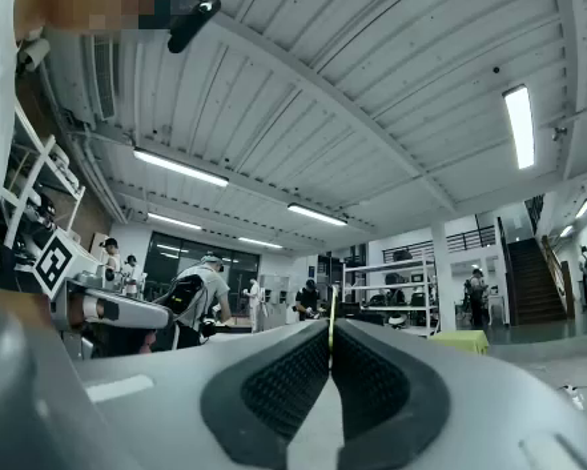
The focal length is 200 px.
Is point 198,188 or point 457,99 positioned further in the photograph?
point 198,188

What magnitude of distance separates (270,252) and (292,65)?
552.6cm

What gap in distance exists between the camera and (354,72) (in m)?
1.537

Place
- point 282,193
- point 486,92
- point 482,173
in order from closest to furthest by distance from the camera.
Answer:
point 486,92
point 482,173
point 282,193

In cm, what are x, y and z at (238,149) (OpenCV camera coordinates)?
(-86.1, -127.8, 294.2)

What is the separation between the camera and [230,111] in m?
2.261

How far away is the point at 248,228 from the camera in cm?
572.7

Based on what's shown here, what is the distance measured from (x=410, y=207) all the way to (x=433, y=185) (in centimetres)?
98.9

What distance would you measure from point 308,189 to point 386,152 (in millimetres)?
1741

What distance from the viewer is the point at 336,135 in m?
2.372

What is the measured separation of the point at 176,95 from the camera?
2.062 m

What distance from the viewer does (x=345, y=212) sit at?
425.7 cm

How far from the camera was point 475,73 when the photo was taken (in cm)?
109.3

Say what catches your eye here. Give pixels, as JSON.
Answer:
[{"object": "spoon", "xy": [330, 336]}]

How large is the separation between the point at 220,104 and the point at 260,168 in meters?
1.276

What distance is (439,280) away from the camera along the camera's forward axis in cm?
305.4

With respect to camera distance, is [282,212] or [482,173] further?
[282,212]

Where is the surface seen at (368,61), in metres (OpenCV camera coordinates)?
(0.616, -1.607, 1.397)
